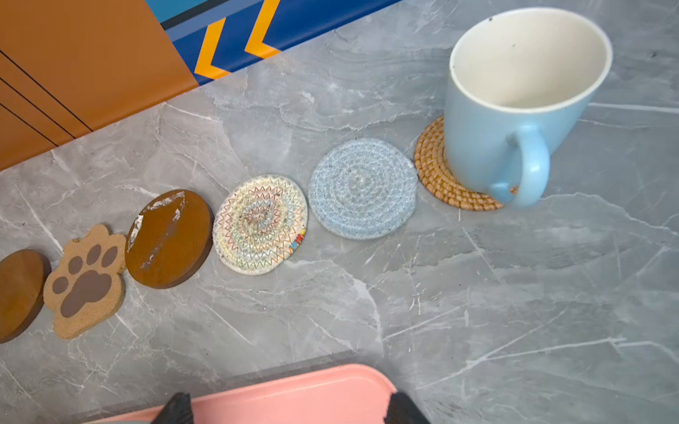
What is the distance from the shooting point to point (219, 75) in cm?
47.5

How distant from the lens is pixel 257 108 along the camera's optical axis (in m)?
0.40

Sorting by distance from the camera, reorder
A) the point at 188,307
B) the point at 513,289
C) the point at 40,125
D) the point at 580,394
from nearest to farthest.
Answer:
the point at 580,394 → the point at 513,289 → the point at 188,307 → the point at 40,125

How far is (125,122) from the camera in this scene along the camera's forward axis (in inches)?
17.46

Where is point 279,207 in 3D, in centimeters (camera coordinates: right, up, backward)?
(-6.4, 0.4, -32.1)

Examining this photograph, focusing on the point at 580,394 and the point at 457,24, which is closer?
the point at 580,394

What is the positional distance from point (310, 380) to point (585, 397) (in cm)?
18.3

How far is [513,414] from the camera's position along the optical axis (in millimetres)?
225

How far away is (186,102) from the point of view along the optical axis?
435mm

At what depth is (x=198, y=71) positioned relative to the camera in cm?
46.0

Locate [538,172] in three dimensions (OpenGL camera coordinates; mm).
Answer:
(107, 20, -192)

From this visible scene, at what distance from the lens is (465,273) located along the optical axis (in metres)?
0.27

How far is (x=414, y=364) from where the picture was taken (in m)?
0.25

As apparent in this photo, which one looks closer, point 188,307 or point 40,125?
point 188,307

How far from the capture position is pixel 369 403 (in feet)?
0.77

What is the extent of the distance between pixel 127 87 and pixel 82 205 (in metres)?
0.18

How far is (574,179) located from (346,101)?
0.741ft

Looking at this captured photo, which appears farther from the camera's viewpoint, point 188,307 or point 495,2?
point 495,2

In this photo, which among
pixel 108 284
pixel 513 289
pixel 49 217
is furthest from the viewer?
pixel 49 217

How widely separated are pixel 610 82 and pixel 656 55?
44 millimetres

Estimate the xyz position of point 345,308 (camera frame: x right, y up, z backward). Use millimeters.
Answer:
(4, -78, -272)

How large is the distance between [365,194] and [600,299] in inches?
7.31

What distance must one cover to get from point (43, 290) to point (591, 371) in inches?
20.67
